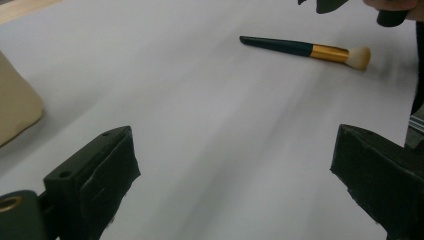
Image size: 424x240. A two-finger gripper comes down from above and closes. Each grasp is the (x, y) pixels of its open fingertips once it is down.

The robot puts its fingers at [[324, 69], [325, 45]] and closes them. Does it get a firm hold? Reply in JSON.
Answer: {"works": true}

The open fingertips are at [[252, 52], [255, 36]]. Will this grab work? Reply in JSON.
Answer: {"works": false, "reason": "off_balance"}

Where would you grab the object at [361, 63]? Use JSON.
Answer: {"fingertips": [[301, 40], [303, 66]]}

